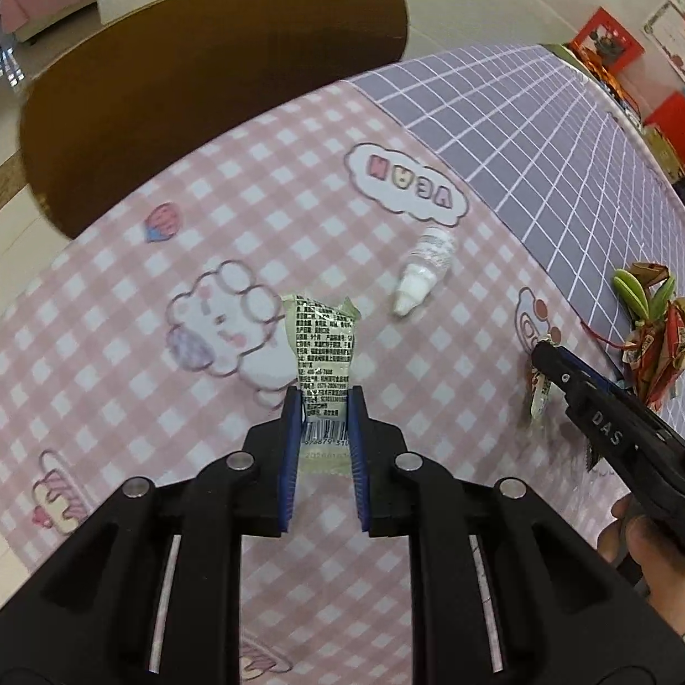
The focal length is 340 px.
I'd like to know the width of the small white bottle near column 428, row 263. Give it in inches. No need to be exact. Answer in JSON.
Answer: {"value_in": 1}
